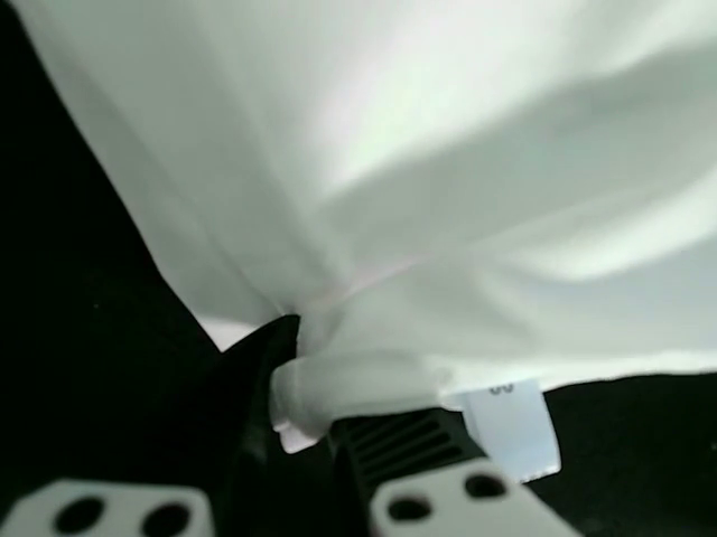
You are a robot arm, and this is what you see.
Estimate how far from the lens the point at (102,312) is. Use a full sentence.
In camera coordinates, the point at (102,312) has a depth of 139 mm.
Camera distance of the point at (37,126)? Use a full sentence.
Judging by eye, the point at (37,126) is 113 mm from the camera.
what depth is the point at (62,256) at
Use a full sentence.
The point at (62,256) sits 130 mm from the camera.
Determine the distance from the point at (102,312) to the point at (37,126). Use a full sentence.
The point at (37,126) lies at a distance from the point at (102,312) of about 51 mm.
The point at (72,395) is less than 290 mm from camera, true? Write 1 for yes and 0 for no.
1
